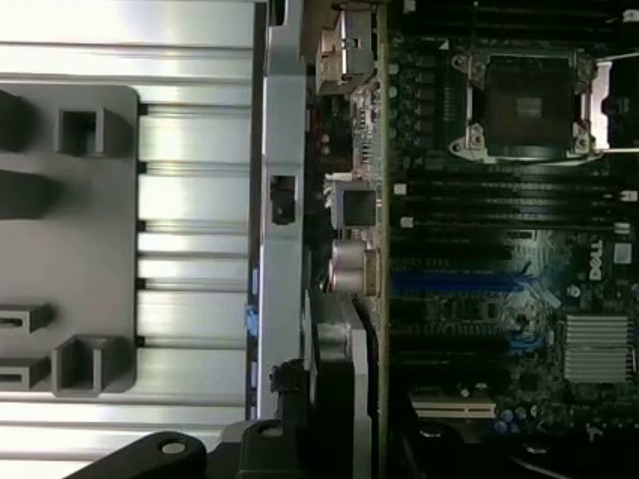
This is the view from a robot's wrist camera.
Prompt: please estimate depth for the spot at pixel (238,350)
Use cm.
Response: 40.8 cm

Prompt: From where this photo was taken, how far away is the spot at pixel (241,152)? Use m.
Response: 0.400 m

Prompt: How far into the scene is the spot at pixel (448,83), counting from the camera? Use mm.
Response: 383 mm

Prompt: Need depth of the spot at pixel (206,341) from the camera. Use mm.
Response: 408 mm

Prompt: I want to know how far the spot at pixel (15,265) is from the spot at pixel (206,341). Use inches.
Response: 5.5 in

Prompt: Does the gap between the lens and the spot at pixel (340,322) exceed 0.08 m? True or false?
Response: true

